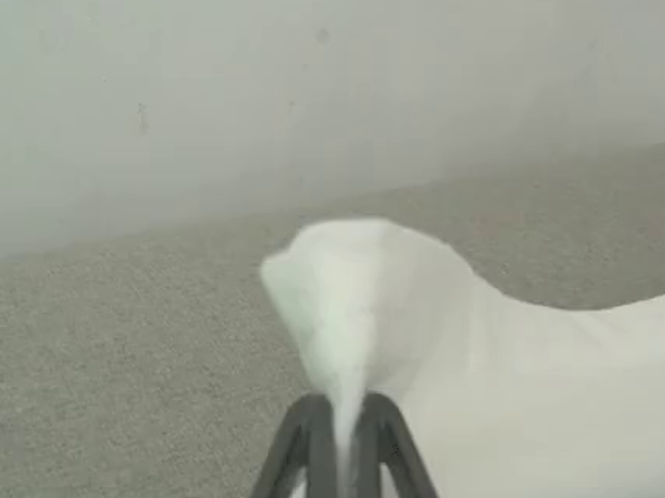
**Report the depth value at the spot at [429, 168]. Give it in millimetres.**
654 mm

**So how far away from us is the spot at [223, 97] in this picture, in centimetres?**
52.3 cm

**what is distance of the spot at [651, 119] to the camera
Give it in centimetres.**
76.1 cm

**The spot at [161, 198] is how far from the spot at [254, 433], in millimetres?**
306 mm

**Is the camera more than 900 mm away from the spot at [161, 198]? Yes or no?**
No

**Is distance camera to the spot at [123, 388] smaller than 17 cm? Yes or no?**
No

